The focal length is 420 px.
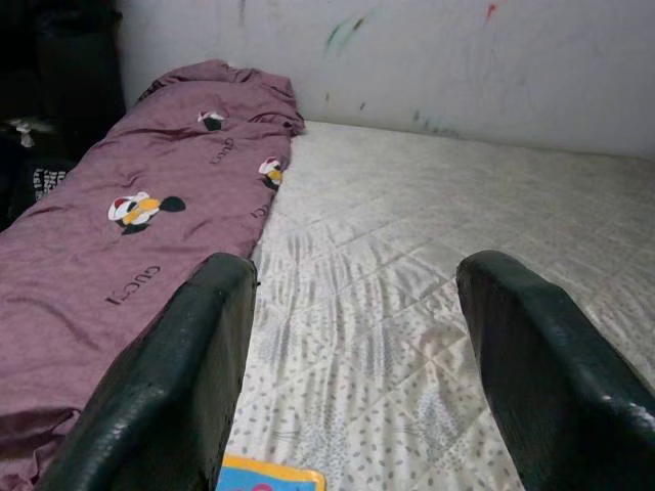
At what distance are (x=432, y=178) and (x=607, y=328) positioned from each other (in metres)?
0.535

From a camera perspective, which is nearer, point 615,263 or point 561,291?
point 561,291

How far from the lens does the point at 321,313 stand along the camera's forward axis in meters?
0.627

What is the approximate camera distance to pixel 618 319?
688mm

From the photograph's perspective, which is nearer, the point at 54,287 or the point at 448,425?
the point at 448,425

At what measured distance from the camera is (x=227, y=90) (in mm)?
1177

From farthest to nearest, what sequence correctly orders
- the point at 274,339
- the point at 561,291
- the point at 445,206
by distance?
the point at 445,206
the point at 274,339
the point at 561,291

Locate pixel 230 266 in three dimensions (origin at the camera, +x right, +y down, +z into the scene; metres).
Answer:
(-0.020, 0.005, 0.086)

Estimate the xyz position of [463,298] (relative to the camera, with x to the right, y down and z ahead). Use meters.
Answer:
(0.035, 0.015, 0.106)

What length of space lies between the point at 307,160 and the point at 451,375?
68.7cm

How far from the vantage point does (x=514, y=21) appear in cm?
119.3

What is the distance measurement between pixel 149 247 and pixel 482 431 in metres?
0.563

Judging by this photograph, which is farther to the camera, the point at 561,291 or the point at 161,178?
the point at 161,178

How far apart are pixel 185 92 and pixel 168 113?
0.108m

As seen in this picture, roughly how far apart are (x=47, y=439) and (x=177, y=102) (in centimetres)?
93.0

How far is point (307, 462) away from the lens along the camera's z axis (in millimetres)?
443

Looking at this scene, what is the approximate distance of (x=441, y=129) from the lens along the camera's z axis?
1358 millimetres

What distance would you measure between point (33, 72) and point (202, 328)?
1.189 meters

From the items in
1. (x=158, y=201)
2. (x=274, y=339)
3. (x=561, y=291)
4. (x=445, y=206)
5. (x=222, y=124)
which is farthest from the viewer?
(x=222, y=124)

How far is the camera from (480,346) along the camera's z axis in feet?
0.306

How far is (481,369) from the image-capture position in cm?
9.3

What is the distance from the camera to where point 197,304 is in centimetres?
7.1

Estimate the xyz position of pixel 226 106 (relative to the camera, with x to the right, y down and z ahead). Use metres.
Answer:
(-0.276, -0.368, 1.137)
